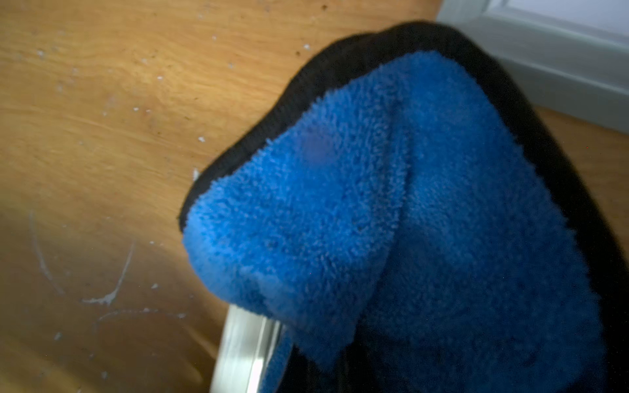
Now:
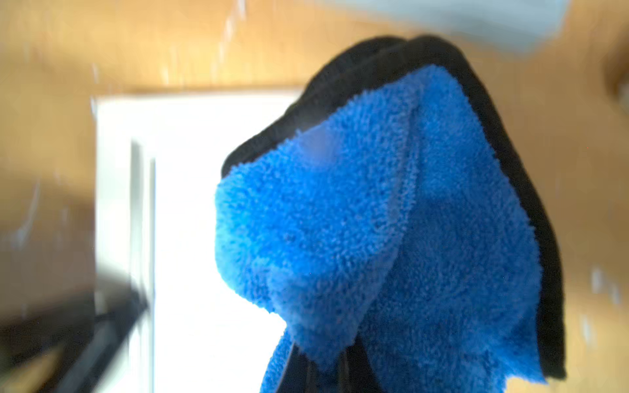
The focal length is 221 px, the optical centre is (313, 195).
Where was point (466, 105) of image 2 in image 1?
moved
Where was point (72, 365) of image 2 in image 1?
out of view
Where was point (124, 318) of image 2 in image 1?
moved
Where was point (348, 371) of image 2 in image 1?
on the gripper
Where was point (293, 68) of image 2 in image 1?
hidden
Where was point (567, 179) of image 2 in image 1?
out of view
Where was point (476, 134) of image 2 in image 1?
moved
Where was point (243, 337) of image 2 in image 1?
out of view
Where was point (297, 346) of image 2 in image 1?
on the gripper
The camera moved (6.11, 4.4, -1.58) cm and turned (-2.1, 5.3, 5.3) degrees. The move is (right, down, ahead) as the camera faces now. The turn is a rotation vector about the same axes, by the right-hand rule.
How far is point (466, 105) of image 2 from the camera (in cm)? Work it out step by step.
Same point in image 1: it moved, so can't triangulate
Estimated depth ≈ 8.7 cm
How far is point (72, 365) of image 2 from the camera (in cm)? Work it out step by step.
Same point in image 1: out of view, so can't triangulate
Estimated depth ≈ 9.7 cm
